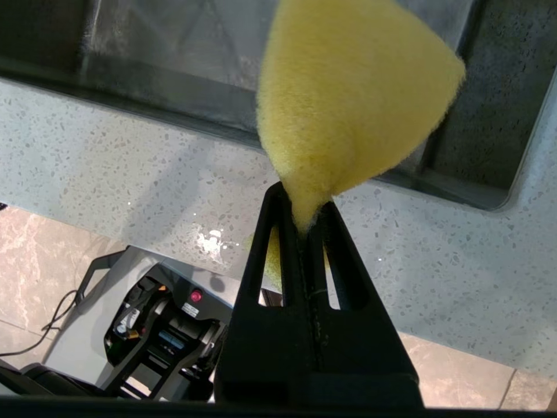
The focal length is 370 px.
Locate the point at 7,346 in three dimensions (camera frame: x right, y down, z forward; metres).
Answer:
(-1.033, 0.524, 1.373)

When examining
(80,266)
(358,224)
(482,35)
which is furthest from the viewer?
(80,266)

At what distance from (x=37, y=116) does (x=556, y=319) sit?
0.424 meters

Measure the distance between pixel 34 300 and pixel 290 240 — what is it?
1560 mm

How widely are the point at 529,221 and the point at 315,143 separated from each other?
232mm

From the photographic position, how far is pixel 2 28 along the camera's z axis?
1.264 feet

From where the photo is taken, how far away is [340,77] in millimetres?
101

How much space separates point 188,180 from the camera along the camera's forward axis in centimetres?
29.0

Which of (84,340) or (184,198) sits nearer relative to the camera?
(184,198)

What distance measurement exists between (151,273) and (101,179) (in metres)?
0.765

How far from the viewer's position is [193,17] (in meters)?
0.498

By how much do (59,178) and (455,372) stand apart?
1281 mm

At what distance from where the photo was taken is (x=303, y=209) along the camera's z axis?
10.3 cm

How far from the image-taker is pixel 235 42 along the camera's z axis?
496mm

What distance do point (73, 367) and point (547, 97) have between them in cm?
122.4

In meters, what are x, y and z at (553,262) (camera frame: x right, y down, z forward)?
(0.190, 0.037, 0.265)

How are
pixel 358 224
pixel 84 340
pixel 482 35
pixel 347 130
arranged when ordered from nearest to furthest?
pixel 347 130 < pixel 358 224 < pixel 482 35 < pixel 84 340

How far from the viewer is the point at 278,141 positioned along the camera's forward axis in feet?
0.341

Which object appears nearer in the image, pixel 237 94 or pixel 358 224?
pixel 358 224

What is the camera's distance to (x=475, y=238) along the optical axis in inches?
10.63

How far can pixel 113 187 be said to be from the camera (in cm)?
29.8

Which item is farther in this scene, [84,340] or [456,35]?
[84,340]

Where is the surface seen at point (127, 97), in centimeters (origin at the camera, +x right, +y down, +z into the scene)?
(-20.8, -15.4, 50.7)
